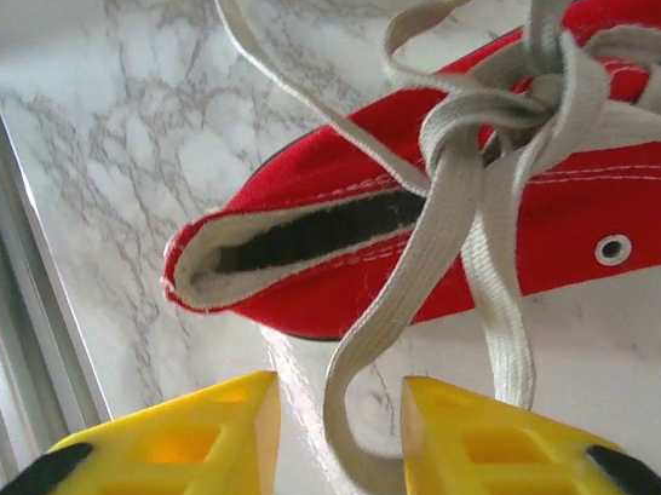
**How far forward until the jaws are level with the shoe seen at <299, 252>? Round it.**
Looks like 0.03 metres.

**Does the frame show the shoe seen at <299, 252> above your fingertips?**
Yes.

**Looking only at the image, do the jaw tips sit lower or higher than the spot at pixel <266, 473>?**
In the image, the jaw tips appear higher than the spot at pixel <266, 473>.

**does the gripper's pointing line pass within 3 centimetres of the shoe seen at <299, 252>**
yes

